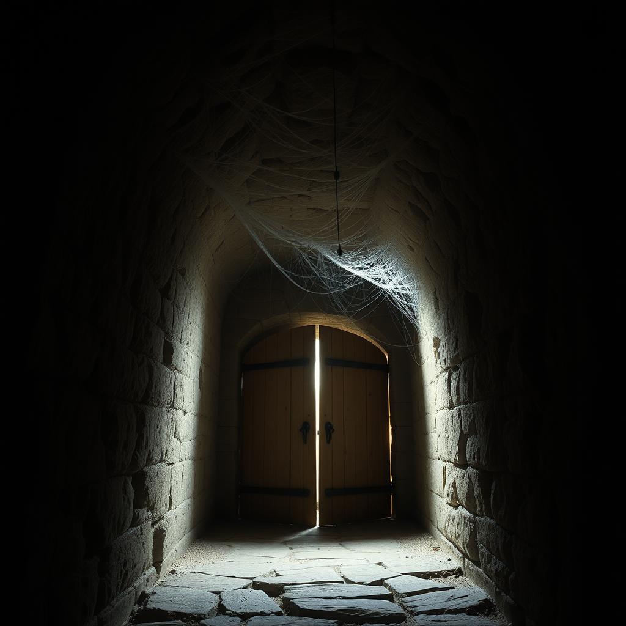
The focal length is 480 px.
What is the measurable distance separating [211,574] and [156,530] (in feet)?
1.43

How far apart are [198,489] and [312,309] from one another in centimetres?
194

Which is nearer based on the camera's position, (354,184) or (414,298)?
(354,184)

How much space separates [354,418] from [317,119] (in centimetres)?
302

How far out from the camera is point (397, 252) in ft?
12.1

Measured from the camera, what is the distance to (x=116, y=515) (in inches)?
76.7

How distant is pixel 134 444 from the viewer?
217 cm

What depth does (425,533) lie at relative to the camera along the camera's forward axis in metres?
3.73

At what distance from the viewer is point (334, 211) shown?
366 centimetres

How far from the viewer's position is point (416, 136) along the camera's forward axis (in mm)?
2404

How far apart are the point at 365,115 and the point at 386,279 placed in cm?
159

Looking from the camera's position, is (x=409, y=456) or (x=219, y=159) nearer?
(x=219, y=159)

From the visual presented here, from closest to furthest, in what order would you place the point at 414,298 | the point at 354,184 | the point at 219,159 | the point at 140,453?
the point at 140,453, the point at 219,159, the point at 354,184, the point at 414,298

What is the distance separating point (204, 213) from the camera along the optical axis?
119 inches

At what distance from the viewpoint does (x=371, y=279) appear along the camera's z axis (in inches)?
150

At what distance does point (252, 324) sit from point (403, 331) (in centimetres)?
149

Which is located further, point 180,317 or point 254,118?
point 180,317

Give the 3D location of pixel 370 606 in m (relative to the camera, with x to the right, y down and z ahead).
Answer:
(0.26, 1.33, 2.16)

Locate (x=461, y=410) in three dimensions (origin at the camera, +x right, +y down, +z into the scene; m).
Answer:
(0.85, 0.56, 2.73)

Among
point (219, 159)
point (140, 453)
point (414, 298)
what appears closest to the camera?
point (140, 453)

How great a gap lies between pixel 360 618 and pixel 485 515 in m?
0.75

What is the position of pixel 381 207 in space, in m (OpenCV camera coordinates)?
(0.49, -0.75, 3.39)

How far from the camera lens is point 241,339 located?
15.5 ft
